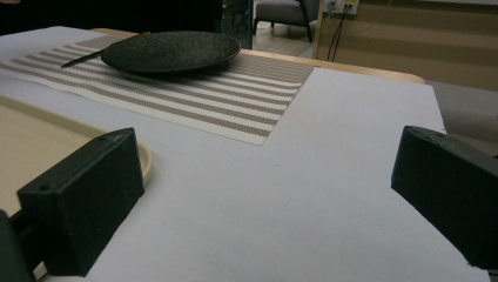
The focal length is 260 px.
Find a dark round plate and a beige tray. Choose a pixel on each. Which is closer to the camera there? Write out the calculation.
Dark round plate: pixel (157, 53), depth ≈ 41.7 cm
Beige tray: pixel (42, 135), depth ≈ 23.3 cm
Depths: 23.3 < 41.7
Closer: beige tray
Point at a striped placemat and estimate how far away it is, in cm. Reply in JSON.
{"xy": [227, 100], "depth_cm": 30.2}
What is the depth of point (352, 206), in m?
0.173
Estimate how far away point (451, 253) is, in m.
0.144
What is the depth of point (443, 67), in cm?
129.1
